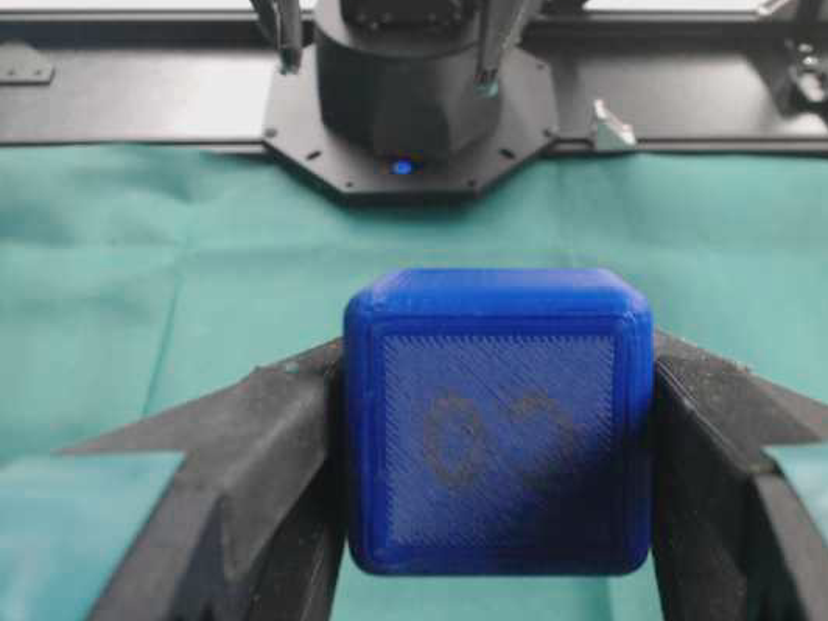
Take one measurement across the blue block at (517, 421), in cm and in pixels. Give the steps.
Real size ≈ 4.2 cm
Opposite edges: (347, 421), (645, 421)
Size in the image = 645 − 347 = 298 px
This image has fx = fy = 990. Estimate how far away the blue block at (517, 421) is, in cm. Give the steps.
Depth = focal length × real size / size in the image = 990 × 4.2 / 298 = 14.0 cm
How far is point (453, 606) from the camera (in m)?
0.46
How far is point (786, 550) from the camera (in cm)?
9.6
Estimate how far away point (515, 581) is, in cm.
47.1
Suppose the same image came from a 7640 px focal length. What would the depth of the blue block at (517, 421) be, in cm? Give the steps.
Depth = focal length × real size / size in the image = 7640 × 4.2 / 298 = 107.7 cm
